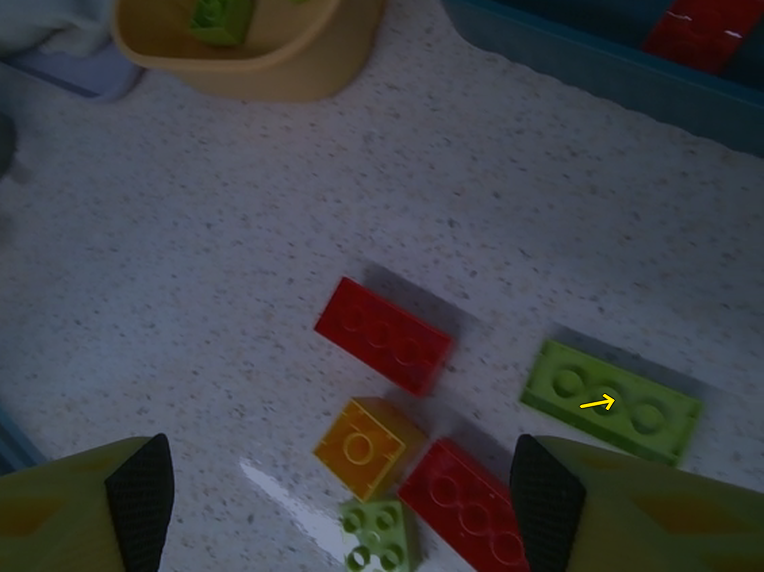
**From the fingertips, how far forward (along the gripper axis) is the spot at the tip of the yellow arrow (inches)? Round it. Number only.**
4

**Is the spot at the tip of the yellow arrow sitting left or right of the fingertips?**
right

